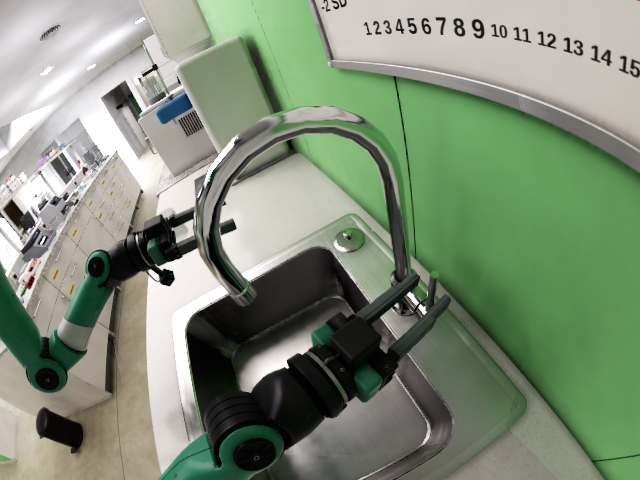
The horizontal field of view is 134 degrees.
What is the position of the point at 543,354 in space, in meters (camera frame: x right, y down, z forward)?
(0.275, 0.141, 0.237)

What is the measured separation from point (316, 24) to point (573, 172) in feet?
1.225

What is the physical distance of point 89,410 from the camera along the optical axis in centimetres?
136.2

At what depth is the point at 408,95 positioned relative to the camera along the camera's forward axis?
27.0 cm

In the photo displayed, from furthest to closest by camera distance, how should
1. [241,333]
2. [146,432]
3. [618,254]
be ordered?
[146,432]
[241,333]
[618,254]

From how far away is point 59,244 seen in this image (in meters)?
1.581

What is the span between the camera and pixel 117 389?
1.469 m

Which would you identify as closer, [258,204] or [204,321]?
[204,321]

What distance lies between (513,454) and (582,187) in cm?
34.3

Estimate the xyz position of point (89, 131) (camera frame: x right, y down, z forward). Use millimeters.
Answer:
(-5981, -2815, 4947)

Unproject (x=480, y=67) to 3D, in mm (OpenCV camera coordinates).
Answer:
(124, -133, 157)

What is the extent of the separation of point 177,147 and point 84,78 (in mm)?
6111

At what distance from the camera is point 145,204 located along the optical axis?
3577 millimetres

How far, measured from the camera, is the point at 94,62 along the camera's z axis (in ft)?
10.665

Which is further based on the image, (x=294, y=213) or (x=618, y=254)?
(x=294, y=213)

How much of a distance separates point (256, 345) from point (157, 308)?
0.279m

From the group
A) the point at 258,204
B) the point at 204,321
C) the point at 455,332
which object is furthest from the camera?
the point at 258,204

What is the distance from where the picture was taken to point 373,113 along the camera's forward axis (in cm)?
36.2

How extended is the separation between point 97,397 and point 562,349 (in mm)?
2538

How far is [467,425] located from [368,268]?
32.8cm

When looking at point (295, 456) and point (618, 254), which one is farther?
point (295, 456)

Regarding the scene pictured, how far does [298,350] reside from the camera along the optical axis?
0.619 m

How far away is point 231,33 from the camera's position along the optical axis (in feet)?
2.857
